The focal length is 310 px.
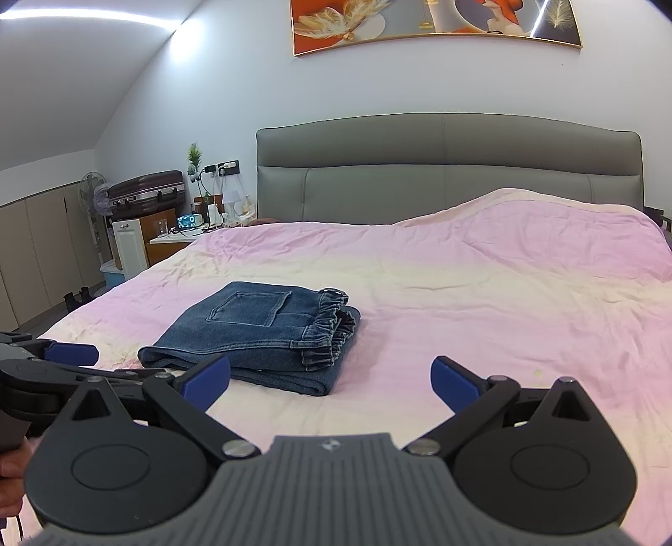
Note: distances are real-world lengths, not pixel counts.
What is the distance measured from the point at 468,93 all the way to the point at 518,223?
77.5cm

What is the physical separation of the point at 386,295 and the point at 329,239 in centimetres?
39.7

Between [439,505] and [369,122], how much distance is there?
1.42 m

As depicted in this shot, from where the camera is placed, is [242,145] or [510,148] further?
[242,145]

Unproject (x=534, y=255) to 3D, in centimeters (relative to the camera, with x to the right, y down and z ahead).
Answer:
(49.2, -7.5, 66.7)

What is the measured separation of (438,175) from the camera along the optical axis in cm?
112.9

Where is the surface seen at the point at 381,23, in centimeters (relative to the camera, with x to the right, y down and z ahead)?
(21.5, -128.9, 112.2)

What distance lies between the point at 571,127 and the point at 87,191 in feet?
11.45

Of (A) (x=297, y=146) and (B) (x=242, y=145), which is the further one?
(B) (x=242, y=145)

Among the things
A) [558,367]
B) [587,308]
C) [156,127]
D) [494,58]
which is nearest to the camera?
[558,367]

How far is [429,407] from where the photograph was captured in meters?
0.32

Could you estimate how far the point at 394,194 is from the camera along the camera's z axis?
3.929 feet

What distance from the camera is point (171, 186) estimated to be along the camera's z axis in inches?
72.52

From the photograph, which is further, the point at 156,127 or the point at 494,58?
the point at 156,127

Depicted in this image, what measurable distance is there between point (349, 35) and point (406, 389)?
1628 millimetres

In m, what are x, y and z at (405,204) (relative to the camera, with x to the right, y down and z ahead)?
(0.265, -0.317, 1.177)

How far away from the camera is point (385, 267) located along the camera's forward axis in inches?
28.09

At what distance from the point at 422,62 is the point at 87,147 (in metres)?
3.16

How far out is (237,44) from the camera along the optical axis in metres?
1.42

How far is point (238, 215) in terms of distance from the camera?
173.2 cm

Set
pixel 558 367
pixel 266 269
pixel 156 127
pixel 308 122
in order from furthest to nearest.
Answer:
pixel 156 127 > pixel 308 122 > pixel 266 269 > pixel 558 367

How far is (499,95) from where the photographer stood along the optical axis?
106.0cm

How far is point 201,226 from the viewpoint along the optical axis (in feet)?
5.88
